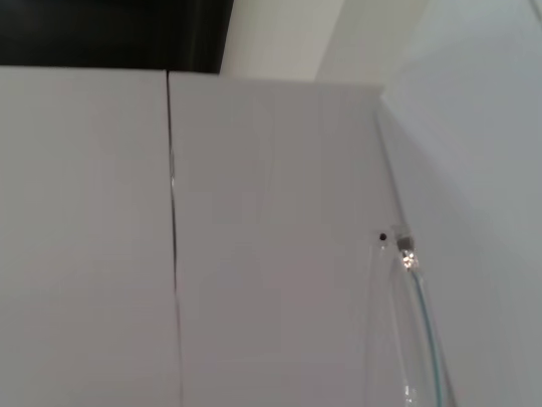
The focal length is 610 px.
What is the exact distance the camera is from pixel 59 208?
0.758 metres

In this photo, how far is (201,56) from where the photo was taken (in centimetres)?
256.6

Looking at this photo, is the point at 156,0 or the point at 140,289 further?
the point at 156,0

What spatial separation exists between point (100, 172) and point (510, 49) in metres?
0.507

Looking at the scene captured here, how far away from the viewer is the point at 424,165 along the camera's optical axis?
81.1cm

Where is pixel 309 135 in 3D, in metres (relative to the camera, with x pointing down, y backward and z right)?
(-0.099, -0.875, 0.056)

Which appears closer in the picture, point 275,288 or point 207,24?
point 275,288

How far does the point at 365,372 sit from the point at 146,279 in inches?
11.42

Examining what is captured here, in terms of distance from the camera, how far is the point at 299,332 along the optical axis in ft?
2.446

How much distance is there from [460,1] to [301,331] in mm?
438

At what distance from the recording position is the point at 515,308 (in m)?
0.651

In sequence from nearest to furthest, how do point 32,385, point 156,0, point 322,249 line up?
point 32,385 → point 322,249 → point 156,0

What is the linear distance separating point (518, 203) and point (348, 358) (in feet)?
0.895

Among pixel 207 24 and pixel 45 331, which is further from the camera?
pixel 207 24

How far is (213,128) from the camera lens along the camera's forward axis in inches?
33.38

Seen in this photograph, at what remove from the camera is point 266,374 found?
71.3 centimetres

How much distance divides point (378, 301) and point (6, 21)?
2156 mm

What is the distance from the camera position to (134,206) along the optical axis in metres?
0.777

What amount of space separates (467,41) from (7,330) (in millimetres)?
615

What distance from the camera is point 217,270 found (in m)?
0.759

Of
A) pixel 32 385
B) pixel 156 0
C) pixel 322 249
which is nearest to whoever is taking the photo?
pixel 32 385

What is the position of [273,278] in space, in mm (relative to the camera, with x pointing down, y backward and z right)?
(96, -769, 3)

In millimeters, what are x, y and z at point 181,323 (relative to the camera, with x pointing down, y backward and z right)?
(142, -722, -106)
